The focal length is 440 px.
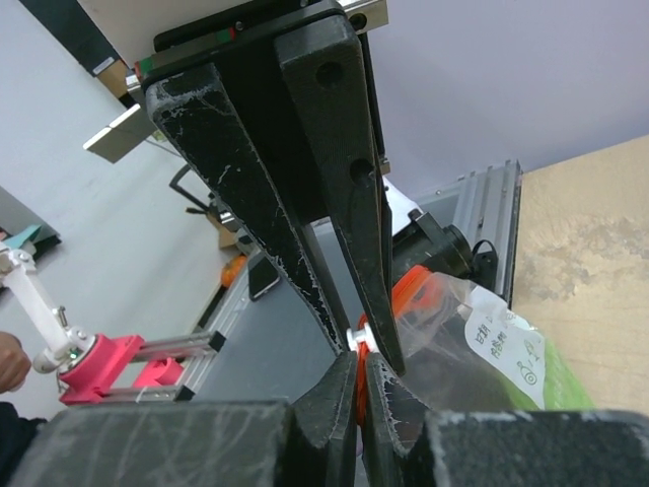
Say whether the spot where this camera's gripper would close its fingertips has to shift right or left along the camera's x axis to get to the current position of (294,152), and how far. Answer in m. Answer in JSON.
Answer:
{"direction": "left", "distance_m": 0.021}

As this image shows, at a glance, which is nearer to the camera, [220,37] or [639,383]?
[220,37]

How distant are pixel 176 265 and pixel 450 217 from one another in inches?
96.00

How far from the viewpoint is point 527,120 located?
0.61 metres

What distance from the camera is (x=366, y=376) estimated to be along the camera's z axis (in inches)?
4.37

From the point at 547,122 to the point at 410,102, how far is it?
19.9 cm

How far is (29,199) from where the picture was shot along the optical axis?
2.29 m

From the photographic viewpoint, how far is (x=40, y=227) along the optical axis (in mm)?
2298

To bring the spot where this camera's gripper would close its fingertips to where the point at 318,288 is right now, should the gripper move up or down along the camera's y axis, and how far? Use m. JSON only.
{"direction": "up", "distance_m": 0.022}

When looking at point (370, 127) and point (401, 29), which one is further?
point (401, 29)

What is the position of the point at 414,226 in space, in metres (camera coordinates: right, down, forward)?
(0.087, -0.016, 0.416)

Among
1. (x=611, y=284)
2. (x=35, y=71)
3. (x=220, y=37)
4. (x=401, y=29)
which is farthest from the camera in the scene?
(x=35, y=71)

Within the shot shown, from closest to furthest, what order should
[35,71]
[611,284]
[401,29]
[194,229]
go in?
1. [611,284]
2. [401,29]
3. [35,71]
4. [194,229]

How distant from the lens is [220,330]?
85.1cm

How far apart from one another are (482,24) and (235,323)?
2.070ft

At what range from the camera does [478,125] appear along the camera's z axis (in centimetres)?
64.0

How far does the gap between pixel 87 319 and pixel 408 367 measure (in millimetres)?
2555

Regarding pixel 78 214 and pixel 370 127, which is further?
pixel 78 214

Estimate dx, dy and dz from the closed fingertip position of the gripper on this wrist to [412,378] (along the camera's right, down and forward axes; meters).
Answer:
(0.023, 0.016, 0.028)

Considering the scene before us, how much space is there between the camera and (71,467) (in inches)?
1.25

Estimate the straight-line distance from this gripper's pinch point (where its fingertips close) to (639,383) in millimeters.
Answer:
320

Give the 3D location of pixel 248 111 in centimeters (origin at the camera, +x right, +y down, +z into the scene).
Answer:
(-2.1, -3.7, 12.8)

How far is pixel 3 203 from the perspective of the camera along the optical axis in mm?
2235

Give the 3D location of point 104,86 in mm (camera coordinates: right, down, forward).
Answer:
(-1277, -918, 2706)

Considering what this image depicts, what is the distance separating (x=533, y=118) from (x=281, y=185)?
0.58 m

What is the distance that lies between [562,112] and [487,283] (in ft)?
0.91

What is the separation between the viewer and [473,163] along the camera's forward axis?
0.69m
